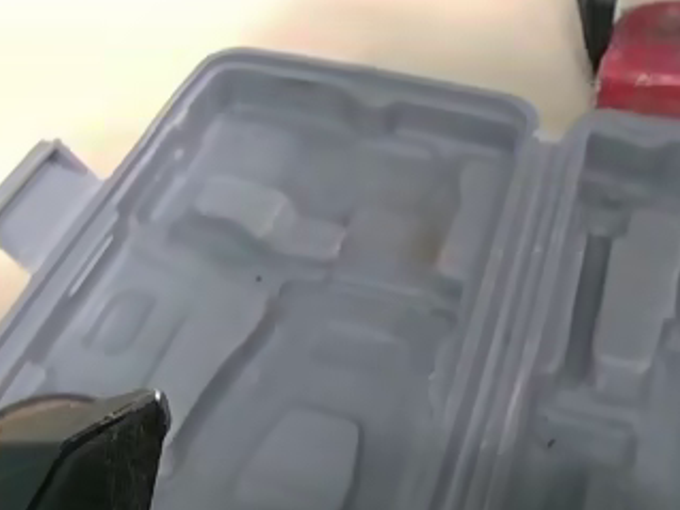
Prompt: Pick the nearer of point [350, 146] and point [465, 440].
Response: point [465, 440]

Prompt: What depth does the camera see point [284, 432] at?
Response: 20.7 cm

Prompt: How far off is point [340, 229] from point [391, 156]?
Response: 4.1 cm

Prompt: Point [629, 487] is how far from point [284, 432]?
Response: 8.5 cm

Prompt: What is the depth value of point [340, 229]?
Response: 25.5 cm

